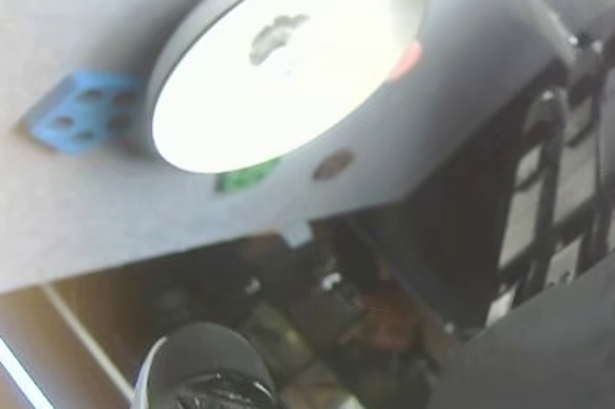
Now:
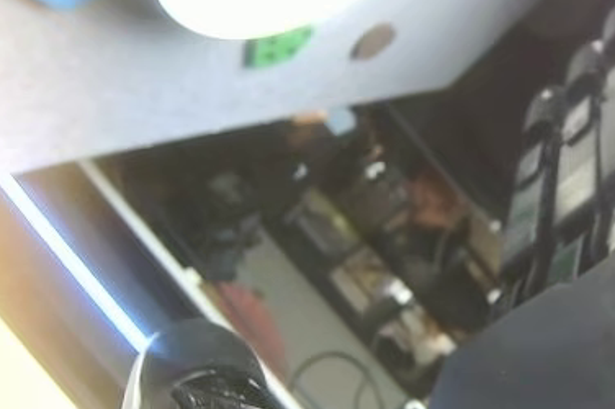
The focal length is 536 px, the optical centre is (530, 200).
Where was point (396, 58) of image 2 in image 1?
[354, 177]
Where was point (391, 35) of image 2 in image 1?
[350, 158]
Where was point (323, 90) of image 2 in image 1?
[285, 209]
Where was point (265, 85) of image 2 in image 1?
[233, 207]
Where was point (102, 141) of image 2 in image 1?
[78, 262]
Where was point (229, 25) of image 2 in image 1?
[210, 162]
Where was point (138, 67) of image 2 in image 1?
[122, 197]
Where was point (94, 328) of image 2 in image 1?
out of view
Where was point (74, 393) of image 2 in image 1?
out of view
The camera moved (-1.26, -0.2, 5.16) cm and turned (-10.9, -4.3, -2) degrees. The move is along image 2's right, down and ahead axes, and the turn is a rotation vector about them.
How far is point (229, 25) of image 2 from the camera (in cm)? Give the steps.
In image 1: (210, 162)
Lens distortion: small
With the camera's turn undone = (210, 162) rotated by (10.9, 4.3, 2) degrees = (256, 50)
Disparity in x = 256 − 229 = 27 px
Pixels from centre = 256 − 530 = -274 px
Depth = (focal length × move right − pixels from centre × move ahead) ÷ disparity = (536 × (-1.26) − (-274) × 5.16) ÷ 27 = (-675.36 − (-1413.84)) ÷ 27 = 738.48 ÷ 27 = 27.4 cm
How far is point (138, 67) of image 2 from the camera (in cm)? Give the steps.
In image 1: (122, 197)
Lens distortion: small
With the camera's turn undone = (122, 197) rotated by (10.9, 4.3, 2) degrees = (177, 83)
Disparity in x = 177 − 138 = 39 px
Pixels from centre = 177 − 530 = -353 px
Depth = (focal length × move right − pixels from centre × move ahead) ÷ disparity = (536 × (-1.26) − (-353) × 5.16) ÷ 39 = (-675.36 − (-1821.48)) ÷ 39 = 1146.12 ÷ 39 = 29.4 cm
